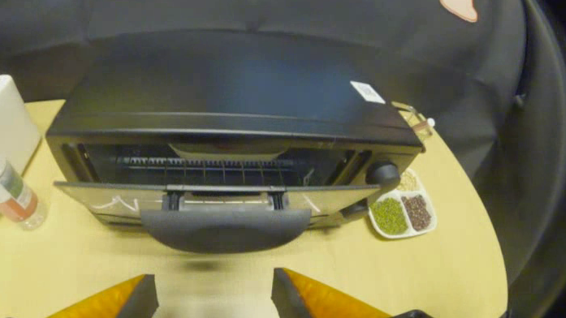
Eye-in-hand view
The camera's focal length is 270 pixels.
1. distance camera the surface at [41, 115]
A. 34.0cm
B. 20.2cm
A
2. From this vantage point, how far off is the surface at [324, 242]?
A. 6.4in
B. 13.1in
B
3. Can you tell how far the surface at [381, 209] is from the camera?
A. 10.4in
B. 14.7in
B
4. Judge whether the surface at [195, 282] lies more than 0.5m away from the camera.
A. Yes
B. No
B
